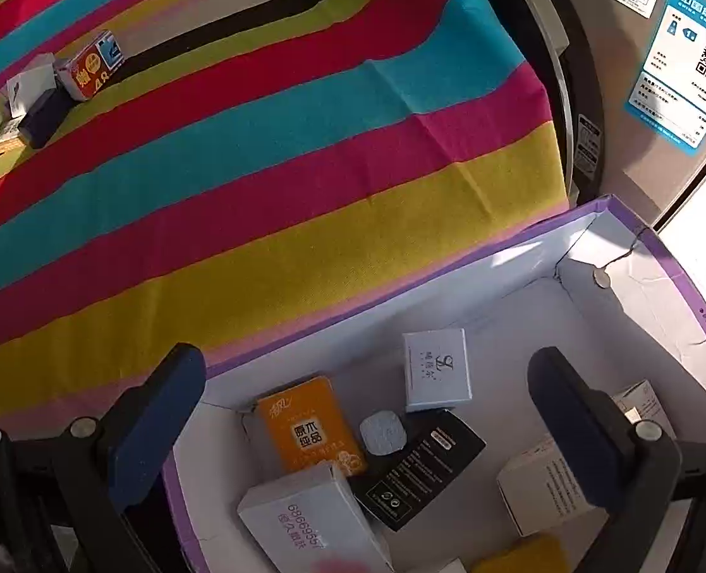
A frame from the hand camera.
Question: Which is at a greater distance from the camera, the spot at x=532, y=488 or the spot at x=318, y=289?
Answer: the spot at x=532, y=488

Question: What's the distance to the spot at x=590, y=98 from the camera position (metres)?
Answer: about 0.234 m

Question: Looking at this photo, what's the depth of the spot at x=261, y=295 (metres)?
Answer: about 0.170 m

Question: For the spot at x=474, y=325 and the spot at x=545, y=218, how much farther from the camera is the first (metres)?
Answer: about 0.111 m

